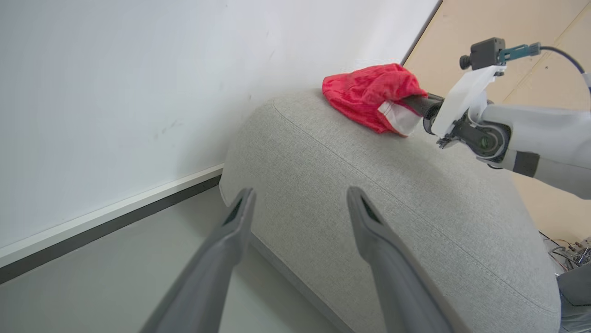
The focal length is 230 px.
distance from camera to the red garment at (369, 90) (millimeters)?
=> Maybe 340 mm.
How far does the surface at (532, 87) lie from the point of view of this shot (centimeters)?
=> Estimated at 114.9 cm.
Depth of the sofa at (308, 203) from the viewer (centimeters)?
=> Looks like 33.3 cm.
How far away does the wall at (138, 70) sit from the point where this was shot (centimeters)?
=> About 30.2 cm from the camera.
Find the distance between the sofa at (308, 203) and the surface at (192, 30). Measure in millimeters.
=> About 307 mm apart.
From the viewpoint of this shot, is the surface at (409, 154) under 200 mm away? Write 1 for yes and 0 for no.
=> 0
